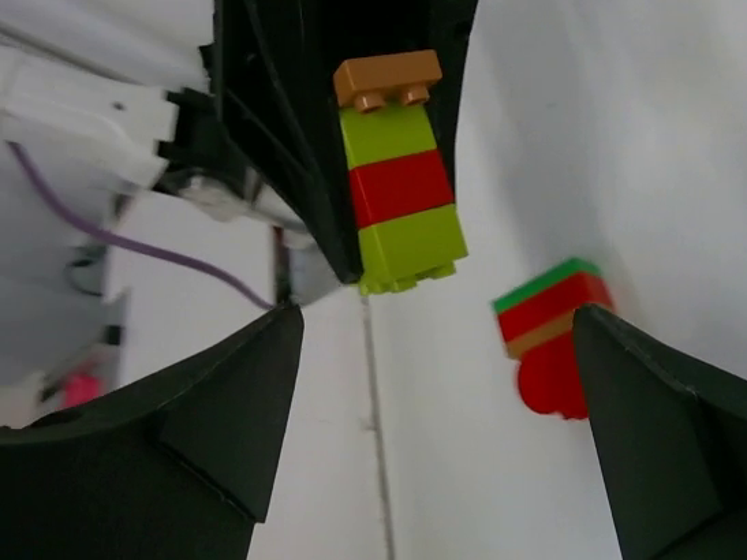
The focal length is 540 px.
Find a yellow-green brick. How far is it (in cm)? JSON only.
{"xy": [389, 133], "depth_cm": 17.6}
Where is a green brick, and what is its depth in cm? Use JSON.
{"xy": [568, 267], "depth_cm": 31.1}
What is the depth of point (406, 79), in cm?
16.8
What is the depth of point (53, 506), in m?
0.054
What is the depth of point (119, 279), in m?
0.870
